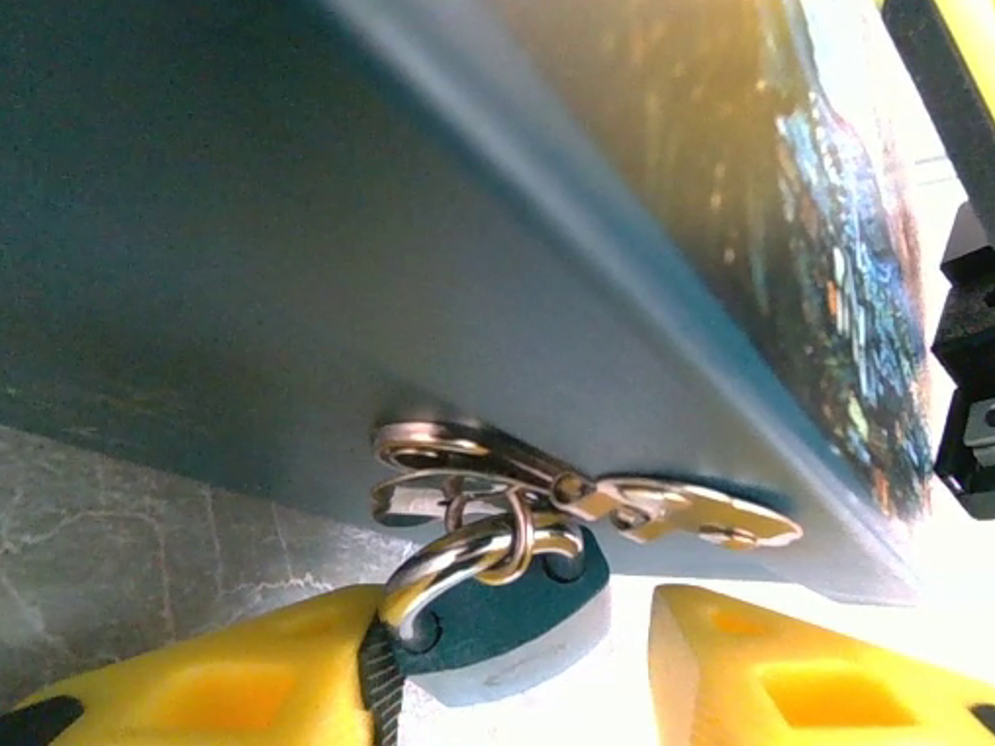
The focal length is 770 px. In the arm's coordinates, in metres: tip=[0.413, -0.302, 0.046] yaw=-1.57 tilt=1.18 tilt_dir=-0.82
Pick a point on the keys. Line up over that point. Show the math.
Keys: at (700, 513)
Spot straight below the gripper: (523, 621)
Offset right in the image: about -0.008 m, after correcting for the viewing angle (in raw pixels, the point is right of the landing spot)
Offset up in the image: about 0.012 m
Image right, in the arm's axes = (cos(yaw), sin(yaw)) = (cos(-1.57), sin(-1.57)) = (0.001, -1.000)
Image up, in the arm's axes = (-sin(yaw), cos(yaw)) = (1.000, 0.001)
Move = offset right * image right + offset up * image up = -0.008 * (0.001, -1.000) + 0.012 * (1.000, 0.001) = (0.012, 0.008) m
New position = tip + move = (0.413, -0.302) + (0.012, 0.008) = (0.425, -0.294) m
Distance to move = sqrt(0.012^2 + 0.008^2) = 0.014 m
Already lined up (within 0.02 m)? 0.014 < 0.02, so yes
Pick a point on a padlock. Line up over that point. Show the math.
Padlock: at (504, 639)
Spot straight below the gripper: (523, 621)
Offset right in the image: about -0.012 m
Offset up in the image: about 0.000 m
Image right, in the arm's axes = (cos(yaw), sin(yaw)) = (cos(-1.57), sin(-1.57)) = (0.001, -1.000)
Image up, in the arm's axes = (-sin(yaw), cos(yaw)) = (1.000, 0.001)
Move = offset right * image right + offset up * image up = -0.012 * (0.001, -1.000) + 0.000 * (1.000, 0.001) = (0.000, 0.012) m
New position = tip + move = (0.413, -0.302) + (0.000, 0.012) = (0.413, -0.290) m
Distance to move = sqrt(0.000^2 + 0.012^2) = 0.012 m
Already lined up (within 0.02 m)? 0.012 < 0.02, so yes
